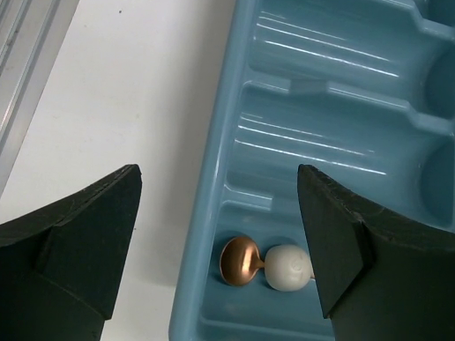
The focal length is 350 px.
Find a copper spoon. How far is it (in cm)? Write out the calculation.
Position in the image: (241, 260)
Endpoints: (222, 278), (256, 244)
Apparent span = sqrt((256 - 222)**2 + (278 - 244)**2) = 48 px
Real span ~ 4.6 cm
Depth = focal length * real span / apparent span = 350 * 4.6 / 48 = 33.5 cm
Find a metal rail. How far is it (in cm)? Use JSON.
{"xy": [7, 50], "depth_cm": 39.2}
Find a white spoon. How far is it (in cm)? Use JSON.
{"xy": [287, 267], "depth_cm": 33.4}
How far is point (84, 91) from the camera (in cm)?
37.2
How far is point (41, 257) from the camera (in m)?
0.073
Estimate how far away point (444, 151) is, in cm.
38.9
